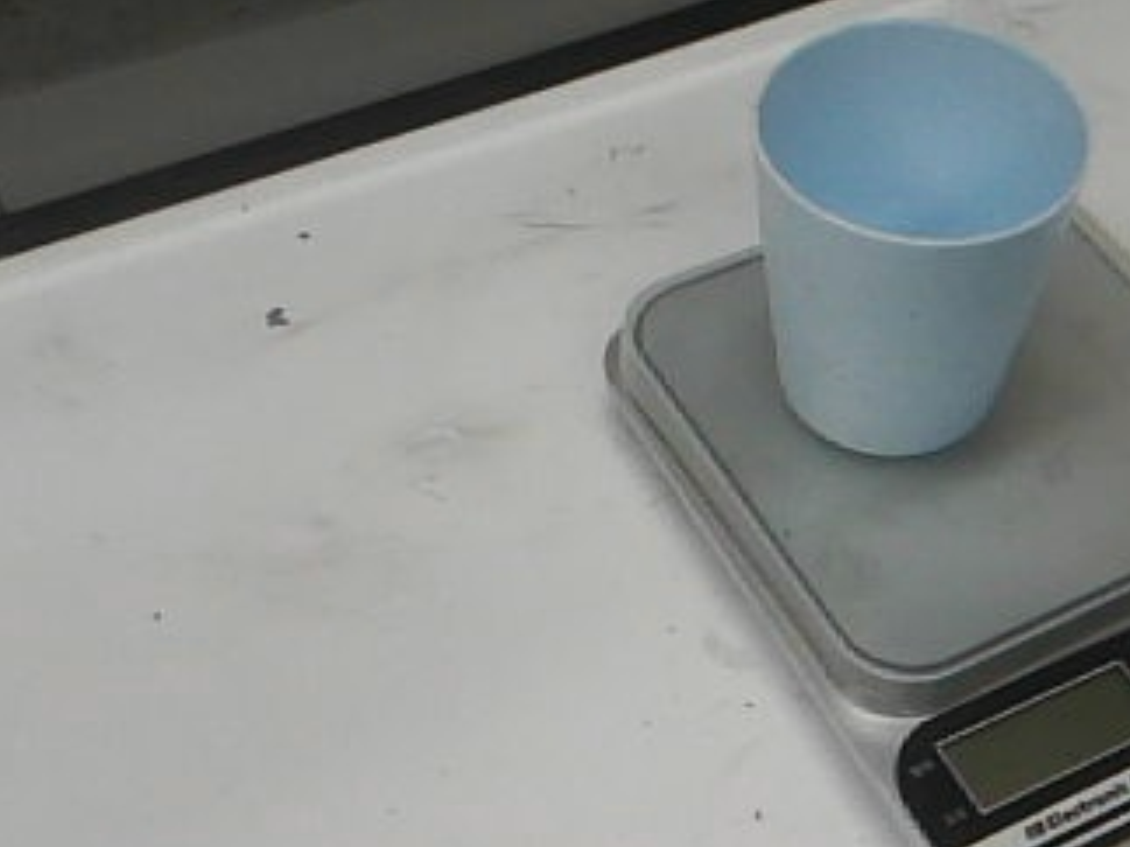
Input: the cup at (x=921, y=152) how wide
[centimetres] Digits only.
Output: 6.6
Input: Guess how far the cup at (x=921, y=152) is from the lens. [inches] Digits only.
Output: 16.6
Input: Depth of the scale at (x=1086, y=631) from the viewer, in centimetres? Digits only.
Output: 42.0
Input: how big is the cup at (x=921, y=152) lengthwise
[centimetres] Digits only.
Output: 10.1
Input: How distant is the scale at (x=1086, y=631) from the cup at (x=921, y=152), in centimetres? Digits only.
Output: 12.4
